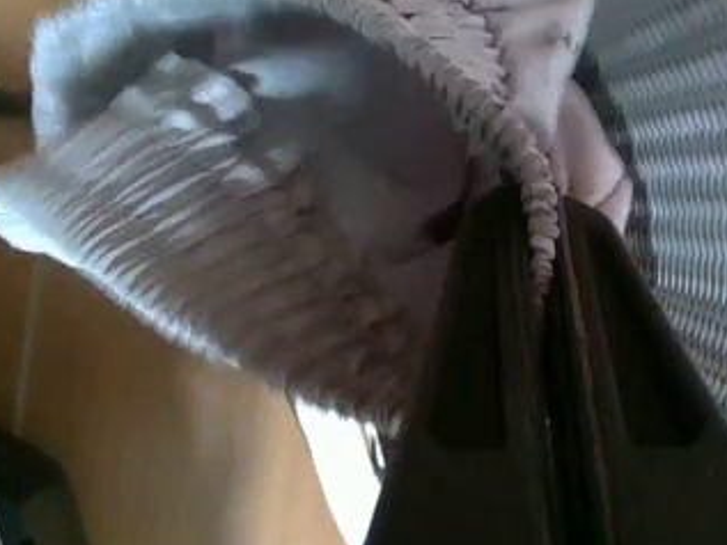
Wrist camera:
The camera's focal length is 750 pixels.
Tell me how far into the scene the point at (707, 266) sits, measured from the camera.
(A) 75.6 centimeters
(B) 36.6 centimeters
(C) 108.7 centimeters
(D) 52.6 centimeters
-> (D)
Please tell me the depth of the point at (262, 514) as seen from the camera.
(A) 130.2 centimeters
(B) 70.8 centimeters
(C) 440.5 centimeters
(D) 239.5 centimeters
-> (B)
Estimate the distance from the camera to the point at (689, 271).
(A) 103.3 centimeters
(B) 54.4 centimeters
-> (B)
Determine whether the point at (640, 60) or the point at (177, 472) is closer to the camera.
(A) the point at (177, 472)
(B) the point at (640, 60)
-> (B)
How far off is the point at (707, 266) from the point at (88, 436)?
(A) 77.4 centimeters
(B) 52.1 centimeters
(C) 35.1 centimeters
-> (B)
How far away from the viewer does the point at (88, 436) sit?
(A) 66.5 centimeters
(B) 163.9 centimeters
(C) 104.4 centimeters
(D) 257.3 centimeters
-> (A)
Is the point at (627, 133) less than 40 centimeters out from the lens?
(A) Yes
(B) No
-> (B)
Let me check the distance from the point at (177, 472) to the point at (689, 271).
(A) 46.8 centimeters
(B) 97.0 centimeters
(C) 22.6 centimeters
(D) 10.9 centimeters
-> (A)
